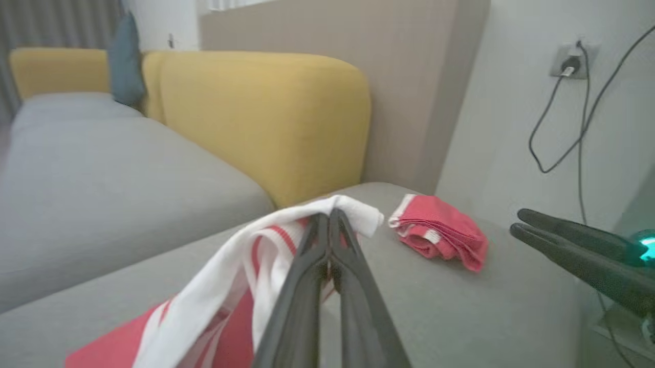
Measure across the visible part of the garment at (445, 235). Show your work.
Physical span ≈ 16.6 cm
Opposite edges: (399, 205), (484, 261)
Apparent span = √((484 − 399)² + (261 − 205)²) = 102 px
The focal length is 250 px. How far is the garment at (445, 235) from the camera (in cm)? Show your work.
Distance from the camera = focal length × physical span ÷ apparent span = 250 × 16.6 ÷ 102 = 40.7 cm
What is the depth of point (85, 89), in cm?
190.8
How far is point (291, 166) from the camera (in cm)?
66.5
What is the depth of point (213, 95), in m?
0.866
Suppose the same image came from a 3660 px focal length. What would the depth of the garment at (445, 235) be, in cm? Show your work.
Distance from the camera = focal length × physical span ÷ apparent span = 3660 × 16.6 ÷ 102 = 595.6 cm
